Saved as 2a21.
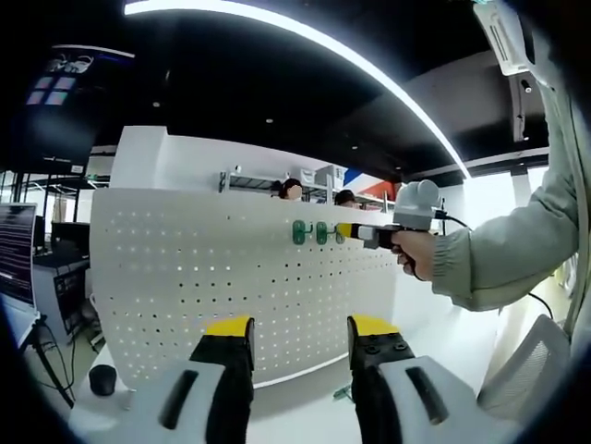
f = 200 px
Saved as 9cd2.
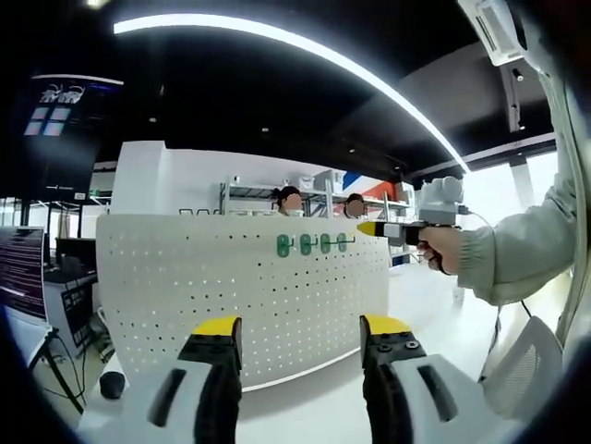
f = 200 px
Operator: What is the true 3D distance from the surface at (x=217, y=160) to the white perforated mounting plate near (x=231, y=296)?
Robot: Just about 286 centimetres.
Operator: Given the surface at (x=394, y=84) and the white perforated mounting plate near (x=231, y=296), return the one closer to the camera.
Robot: The white perforated mounting plate near (x=231, y=296) is in front.
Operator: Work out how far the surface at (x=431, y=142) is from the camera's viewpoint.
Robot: Its depth is about 311 centimetres.
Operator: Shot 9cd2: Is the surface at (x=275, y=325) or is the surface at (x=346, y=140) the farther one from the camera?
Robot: The surface at (x=346, y=140) is further.
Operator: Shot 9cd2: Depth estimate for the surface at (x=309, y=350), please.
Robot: The surface at (x=309, y=350) sits about 38 centimetres away.
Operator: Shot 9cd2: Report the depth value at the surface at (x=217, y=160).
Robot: Looks like 270 centimetres.
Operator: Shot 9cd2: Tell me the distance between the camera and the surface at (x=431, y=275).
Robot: 122 centimetres from the camera.
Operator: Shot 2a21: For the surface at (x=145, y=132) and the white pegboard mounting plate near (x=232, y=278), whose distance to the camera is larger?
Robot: The surface at (x=145, y=132) is deeper.
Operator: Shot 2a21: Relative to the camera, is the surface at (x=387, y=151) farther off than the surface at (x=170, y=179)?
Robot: Yes.
